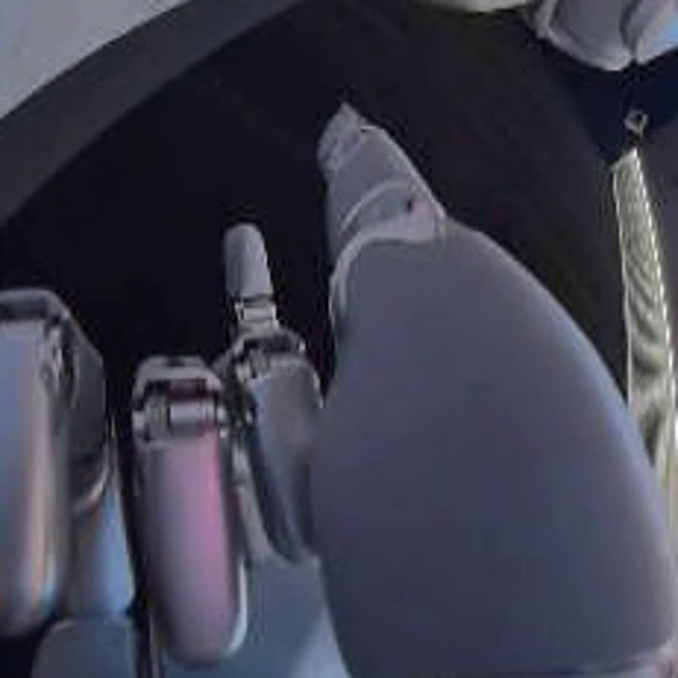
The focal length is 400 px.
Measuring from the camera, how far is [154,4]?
22.6 centimetres

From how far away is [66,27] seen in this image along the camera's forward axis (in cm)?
16.7

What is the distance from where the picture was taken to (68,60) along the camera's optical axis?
0.187m

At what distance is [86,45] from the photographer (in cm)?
19.4

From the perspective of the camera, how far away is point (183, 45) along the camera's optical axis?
0.318 meters

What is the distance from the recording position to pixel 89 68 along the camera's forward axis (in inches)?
8.85

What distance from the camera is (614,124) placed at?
209.7 cm

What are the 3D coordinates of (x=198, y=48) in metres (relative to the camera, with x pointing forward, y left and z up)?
(0.344, 0.145, 0.234)

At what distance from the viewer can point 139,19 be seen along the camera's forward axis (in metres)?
0.223

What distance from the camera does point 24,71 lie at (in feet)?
0.523

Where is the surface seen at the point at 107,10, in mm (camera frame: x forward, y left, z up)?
(188, 147, 163)
